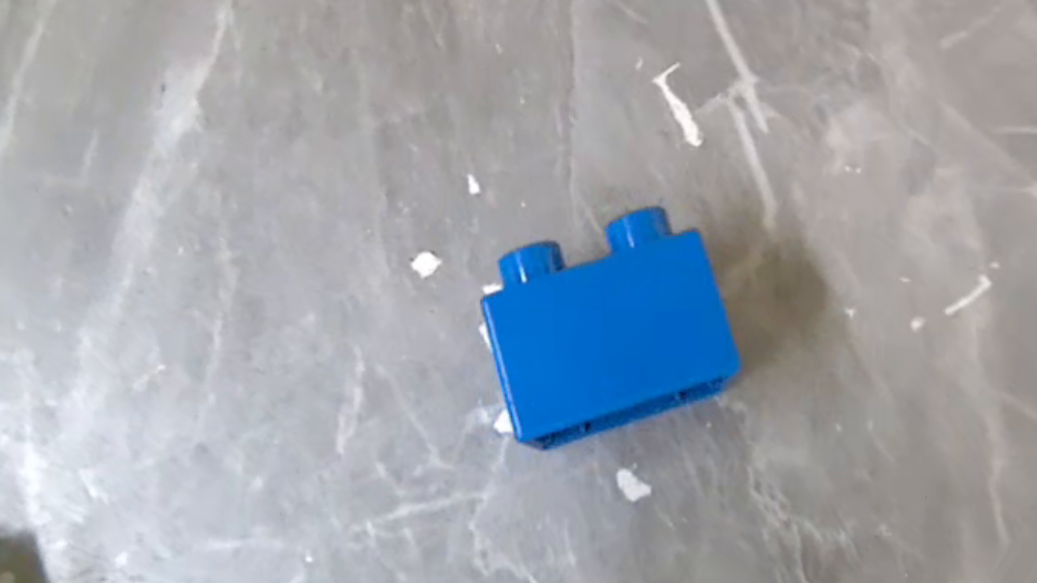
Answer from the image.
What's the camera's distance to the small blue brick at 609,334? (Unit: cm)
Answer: Maybe 14.1 centimetres.
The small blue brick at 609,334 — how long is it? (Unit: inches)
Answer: About 1.2 inches, I think.
